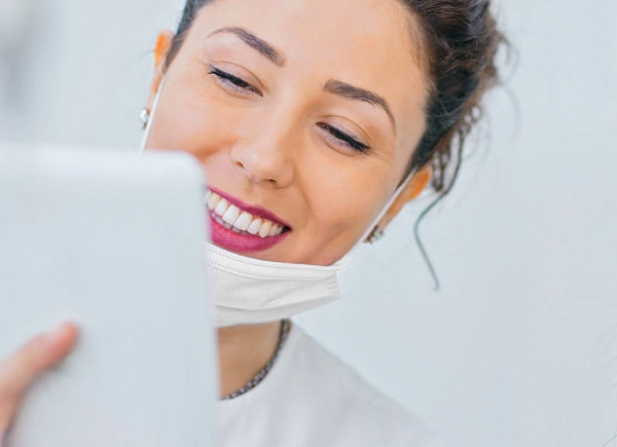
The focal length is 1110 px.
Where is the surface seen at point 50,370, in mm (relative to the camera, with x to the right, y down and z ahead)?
(-114, 66, 511)

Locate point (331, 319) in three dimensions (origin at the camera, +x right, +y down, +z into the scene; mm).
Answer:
(23, 94, 1096)

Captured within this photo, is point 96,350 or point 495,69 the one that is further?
point 495,69

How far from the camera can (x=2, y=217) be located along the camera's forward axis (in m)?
0.51

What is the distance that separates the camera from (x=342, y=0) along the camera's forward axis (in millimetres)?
899

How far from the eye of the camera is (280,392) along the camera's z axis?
94 cm

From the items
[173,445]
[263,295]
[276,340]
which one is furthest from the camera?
[276,340]

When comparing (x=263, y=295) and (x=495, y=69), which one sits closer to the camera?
(x=263, y=295)

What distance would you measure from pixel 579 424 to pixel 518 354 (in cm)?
9

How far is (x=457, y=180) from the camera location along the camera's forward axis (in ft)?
3.57

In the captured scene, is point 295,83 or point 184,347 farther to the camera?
point 295,83

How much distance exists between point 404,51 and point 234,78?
0.53ft

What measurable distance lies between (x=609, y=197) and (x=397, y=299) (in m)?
0.29

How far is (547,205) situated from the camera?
3.07ft

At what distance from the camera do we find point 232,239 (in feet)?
2.72

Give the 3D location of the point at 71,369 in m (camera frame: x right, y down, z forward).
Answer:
(-0.11, 0.07, 0.51)

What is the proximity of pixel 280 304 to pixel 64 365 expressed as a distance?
1.06ft

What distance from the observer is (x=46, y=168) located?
19.9 inches

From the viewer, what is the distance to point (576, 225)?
90cm

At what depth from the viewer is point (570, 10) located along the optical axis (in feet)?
3.04

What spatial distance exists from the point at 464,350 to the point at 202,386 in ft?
1.81

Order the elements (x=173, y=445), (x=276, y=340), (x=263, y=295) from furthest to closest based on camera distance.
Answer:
(x=276, y=340), (x=263, y=295), (x=173, y=445)

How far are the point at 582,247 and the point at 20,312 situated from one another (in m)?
0.51
